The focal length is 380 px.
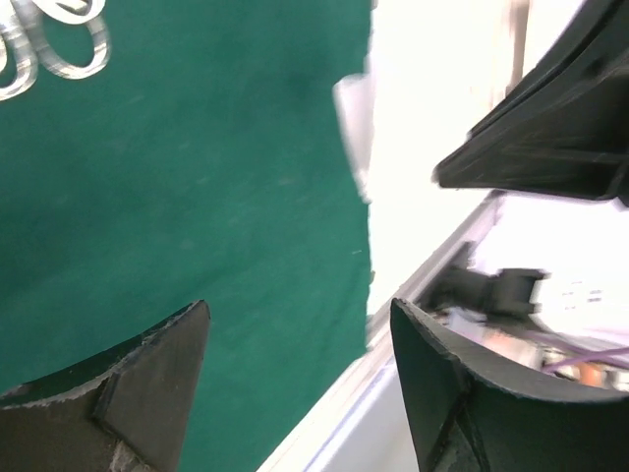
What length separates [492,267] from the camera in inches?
34.25

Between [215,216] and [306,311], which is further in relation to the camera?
[306,311]

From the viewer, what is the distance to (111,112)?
0.551ft

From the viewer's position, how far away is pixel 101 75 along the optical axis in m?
0.16

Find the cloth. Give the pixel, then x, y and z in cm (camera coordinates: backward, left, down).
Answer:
(198,177), at (-21.0, 6.8, -3.4)

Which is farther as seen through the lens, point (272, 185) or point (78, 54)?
point (272, 185)

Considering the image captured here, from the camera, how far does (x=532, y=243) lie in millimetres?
797

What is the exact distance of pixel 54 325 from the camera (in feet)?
0.55

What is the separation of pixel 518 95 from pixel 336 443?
0.39m

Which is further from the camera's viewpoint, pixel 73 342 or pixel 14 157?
pixel 73 342

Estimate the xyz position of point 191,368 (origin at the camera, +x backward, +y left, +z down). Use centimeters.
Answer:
(-12.4, 4.2, 4.2)

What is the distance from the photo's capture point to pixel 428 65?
0.42 m

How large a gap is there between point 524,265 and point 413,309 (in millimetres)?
809

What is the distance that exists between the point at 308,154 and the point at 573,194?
168 millimetres

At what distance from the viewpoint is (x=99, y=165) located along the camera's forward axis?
169 mm

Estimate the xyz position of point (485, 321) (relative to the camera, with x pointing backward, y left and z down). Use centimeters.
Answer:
(-54.5, -23.5, 11.7)

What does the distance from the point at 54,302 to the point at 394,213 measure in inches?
13.21

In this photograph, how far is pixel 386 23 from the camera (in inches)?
13.24
